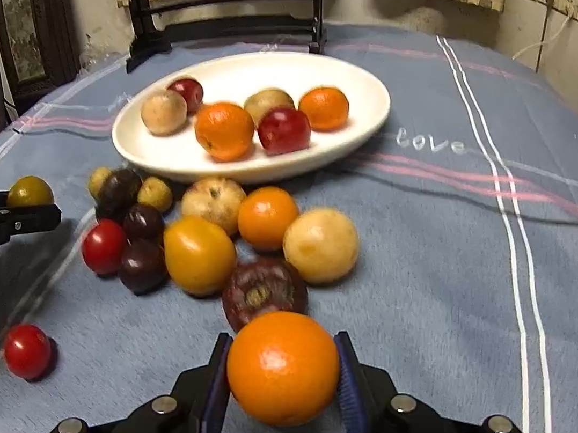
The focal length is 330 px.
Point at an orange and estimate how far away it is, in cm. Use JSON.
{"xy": [282, 359], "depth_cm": 9.3}
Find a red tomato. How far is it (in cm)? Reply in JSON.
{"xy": [103, 246], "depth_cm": 17.4}
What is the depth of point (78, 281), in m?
0.186
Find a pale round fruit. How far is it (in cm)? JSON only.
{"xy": [321, 243], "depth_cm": 15.6}
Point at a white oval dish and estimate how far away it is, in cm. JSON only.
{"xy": [228, 79], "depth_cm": 35.2}
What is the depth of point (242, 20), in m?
0.467
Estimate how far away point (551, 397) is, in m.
0.118
